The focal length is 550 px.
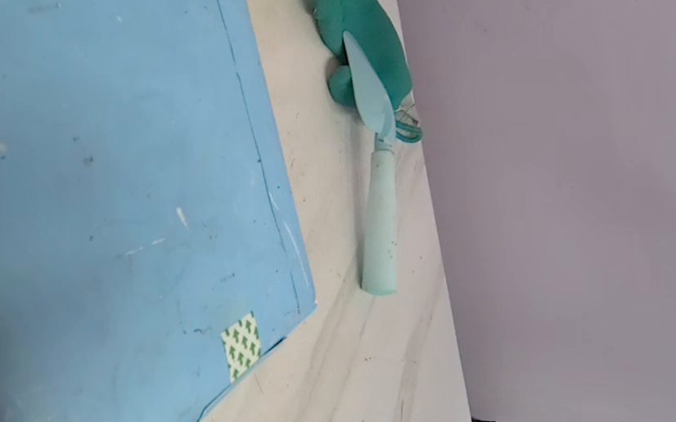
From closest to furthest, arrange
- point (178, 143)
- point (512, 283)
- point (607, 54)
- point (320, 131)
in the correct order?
point (178, 143) < point (320, 131) < point (607, 54) < point (512, 283)

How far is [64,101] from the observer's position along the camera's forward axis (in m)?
0.120

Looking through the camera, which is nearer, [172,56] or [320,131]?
[172,56]

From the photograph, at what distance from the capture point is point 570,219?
654 millimetres

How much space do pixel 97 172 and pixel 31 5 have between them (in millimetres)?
39

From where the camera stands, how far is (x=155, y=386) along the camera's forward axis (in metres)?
0.133

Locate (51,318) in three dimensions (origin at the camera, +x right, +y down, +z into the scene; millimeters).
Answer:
(-63, 22, 109)

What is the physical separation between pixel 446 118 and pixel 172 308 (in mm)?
573

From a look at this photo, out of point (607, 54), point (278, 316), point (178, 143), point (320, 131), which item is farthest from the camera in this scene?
point (607, 54)

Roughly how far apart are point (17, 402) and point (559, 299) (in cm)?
64.7

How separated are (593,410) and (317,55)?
0.501 m

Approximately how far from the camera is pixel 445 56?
0.668 metres

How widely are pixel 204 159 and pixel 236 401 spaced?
0.168 m

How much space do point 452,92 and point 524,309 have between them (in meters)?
0.244

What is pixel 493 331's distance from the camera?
710 mm

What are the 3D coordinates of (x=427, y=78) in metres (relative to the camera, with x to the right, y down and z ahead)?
(0.092, -0.141, 0.679)

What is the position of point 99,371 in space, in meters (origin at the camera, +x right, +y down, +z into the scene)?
(-0.056, 0.035, 0.119)

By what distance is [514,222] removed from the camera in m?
0.675

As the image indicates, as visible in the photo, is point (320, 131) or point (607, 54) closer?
point (320, 131)

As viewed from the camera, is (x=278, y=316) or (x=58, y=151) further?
(x=278, y=316)

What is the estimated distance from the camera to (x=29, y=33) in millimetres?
113

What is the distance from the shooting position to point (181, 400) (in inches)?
5.54

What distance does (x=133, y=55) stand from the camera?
14.1cm
